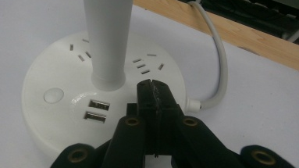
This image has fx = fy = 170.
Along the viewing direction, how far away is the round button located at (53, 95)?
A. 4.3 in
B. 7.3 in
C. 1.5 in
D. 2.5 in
A
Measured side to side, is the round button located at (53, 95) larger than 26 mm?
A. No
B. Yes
A
